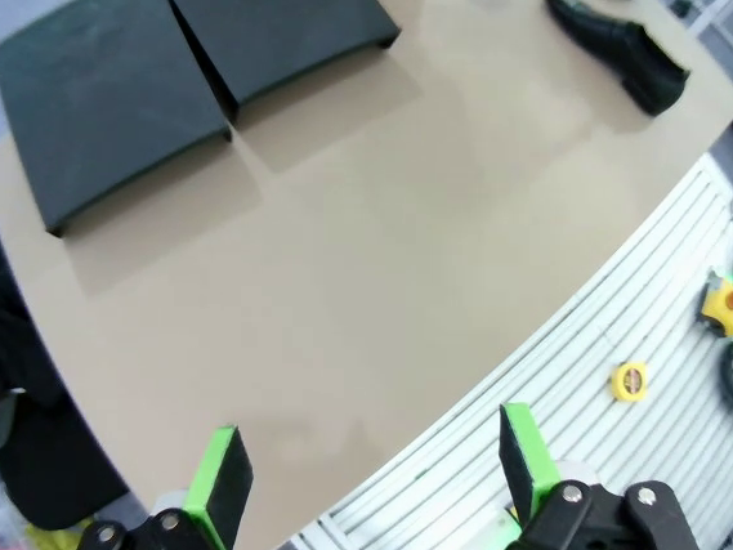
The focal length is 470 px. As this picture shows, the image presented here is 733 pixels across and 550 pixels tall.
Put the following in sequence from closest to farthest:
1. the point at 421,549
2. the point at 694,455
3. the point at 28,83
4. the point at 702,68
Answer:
1. the point at 28,83
2. the point at 421,549
3. the point at 694,455
4. the point at 702,68

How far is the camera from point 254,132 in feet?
1.658

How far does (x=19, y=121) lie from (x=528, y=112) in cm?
60.8

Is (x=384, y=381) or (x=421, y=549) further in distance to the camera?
(x=421, y=549)

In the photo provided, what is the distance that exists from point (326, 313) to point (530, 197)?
27.8 centimetres

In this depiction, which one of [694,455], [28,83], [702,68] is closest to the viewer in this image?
[28,83]

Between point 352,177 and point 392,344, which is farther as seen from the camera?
point 352,177

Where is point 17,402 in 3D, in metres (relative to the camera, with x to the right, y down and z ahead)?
(-0.798, 0.282, 0.830)

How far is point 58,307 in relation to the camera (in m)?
0.422

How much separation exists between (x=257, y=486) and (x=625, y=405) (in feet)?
1.799

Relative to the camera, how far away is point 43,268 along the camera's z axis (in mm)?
429

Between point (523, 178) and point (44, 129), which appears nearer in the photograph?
point (44, 129)

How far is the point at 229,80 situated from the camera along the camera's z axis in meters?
0.442

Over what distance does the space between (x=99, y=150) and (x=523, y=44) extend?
1.885ft

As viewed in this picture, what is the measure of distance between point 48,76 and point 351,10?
1.137 ft

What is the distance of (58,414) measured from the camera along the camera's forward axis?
0.848m

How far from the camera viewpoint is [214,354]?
435 millimetres

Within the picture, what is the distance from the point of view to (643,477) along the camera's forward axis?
23.45 inches

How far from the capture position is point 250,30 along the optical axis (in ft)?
1.480

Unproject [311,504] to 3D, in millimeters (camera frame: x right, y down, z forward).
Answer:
(-53, 218, 409)

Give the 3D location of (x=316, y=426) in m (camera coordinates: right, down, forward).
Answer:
(-0.048, 0.145, 0.430)

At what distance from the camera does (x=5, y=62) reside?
1.219 ft
